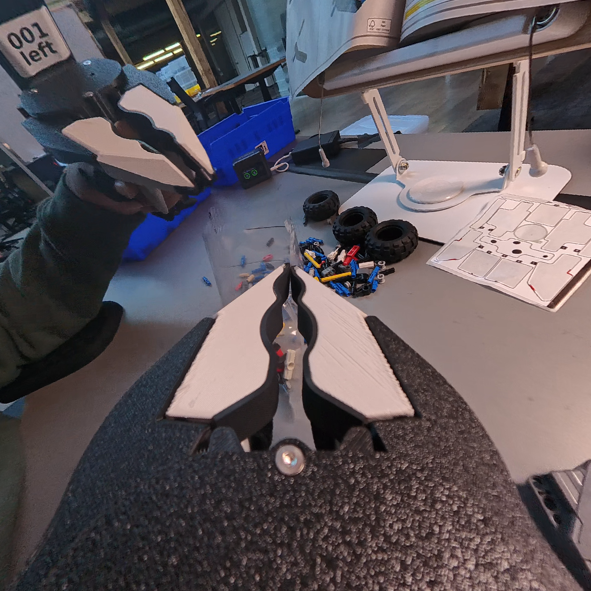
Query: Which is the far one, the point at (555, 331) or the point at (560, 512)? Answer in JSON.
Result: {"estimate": "point at (555, 331)"}
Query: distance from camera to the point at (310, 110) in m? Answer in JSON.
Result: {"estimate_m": 3.860}
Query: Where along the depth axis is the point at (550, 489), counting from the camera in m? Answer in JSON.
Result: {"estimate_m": 0.128}
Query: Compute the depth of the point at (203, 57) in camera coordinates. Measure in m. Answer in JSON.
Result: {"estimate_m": 4.425}
